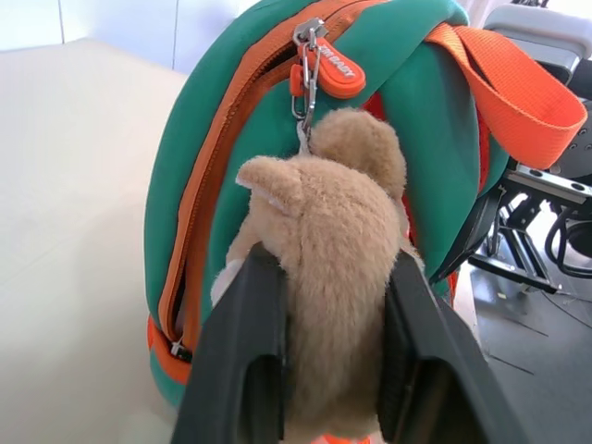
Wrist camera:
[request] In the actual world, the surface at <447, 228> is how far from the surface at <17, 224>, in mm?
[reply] 337 mm
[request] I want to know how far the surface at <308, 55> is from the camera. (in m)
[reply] 0.107 m
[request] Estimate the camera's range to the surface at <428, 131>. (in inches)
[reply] 4.5 in
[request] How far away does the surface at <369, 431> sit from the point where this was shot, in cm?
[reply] 7.3 cm
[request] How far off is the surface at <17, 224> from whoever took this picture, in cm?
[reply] 30.2 cm
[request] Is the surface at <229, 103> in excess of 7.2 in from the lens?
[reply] No
